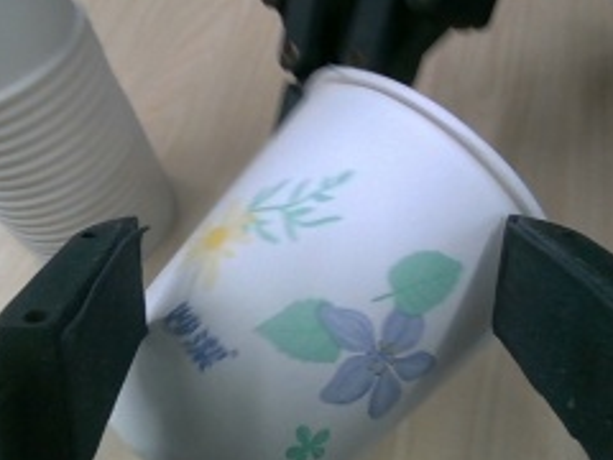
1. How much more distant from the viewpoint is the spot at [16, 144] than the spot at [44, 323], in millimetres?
114 millimetres
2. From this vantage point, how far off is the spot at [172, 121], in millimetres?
303 millimetres
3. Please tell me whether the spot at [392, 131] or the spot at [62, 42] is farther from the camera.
The spot at [62, 42]
